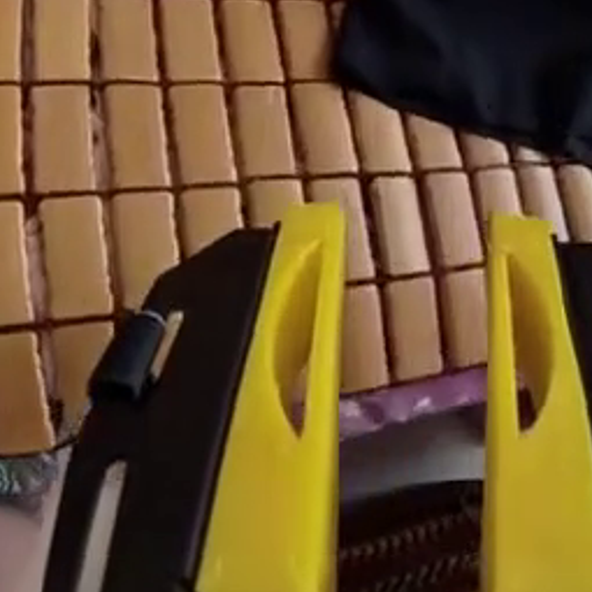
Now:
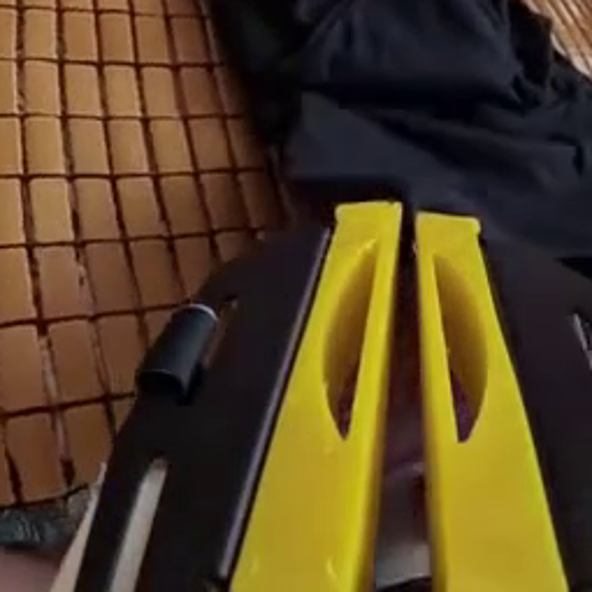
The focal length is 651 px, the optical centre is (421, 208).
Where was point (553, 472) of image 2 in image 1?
on the gripper
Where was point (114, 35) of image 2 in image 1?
out of view
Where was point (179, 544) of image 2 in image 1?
on the gripper
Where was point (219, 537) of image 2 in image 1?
on the gripper
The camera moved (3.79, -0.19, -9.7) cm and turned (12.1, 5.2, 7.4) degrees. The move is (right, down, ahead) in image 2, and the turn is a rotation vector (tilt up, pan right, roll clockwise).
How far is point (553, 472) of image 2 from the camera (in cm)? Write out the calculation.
Same point in image 1: it moves with the camera, so can't triangulate
Depth by eye: about 7.3 cm
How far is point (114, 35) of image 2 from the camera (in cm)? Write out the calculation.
Same point in image 1: out of view, so can't triangulate
Depth by eye: about 36.1 cm
